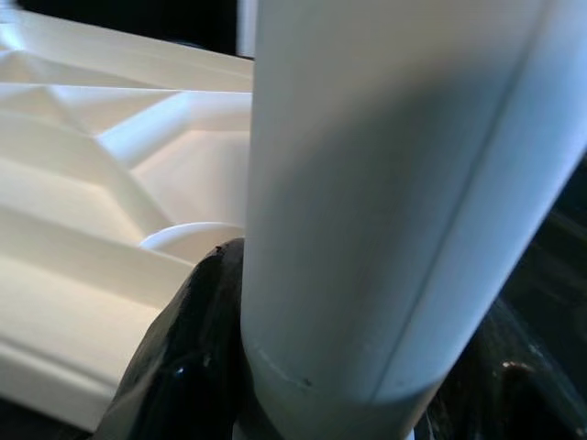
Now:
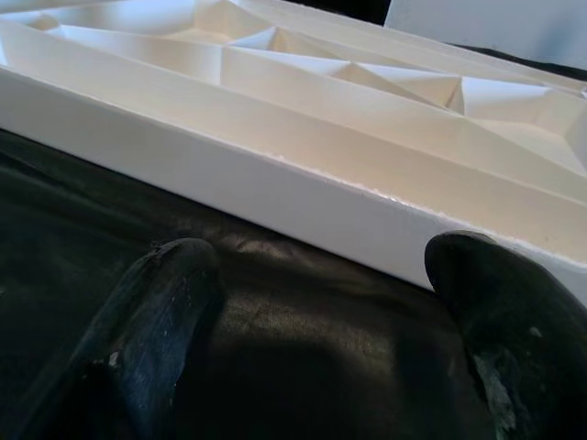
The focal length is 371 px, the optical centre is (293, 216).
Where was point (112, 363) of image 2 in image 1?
on the gripper
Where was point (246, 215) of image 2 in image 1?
out of view
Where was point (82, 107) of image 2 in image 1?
out of view
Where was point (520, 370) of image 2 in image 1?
on the gripper
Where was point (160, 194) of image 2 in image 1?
out of view
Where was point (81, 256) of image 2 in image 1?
out of view
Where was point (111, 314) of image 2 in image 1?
on the gripper
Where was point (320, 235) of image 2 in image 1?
out of view
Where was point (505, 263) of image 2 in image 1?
on the gripper
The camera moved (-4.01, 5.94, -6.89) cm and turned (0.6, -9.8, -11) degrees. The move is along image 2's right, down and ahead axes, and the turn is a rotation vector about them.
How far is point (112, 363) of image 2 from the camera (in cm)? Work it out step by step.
In image 1: it moves with the camera, so can't triangulate
Depth by eye ≈ 5.7 cm
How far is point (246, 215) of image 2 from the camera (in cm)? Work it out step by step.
In image 1: out of view, so can't triangulate
Depth by eye ≈ 13.4 cm
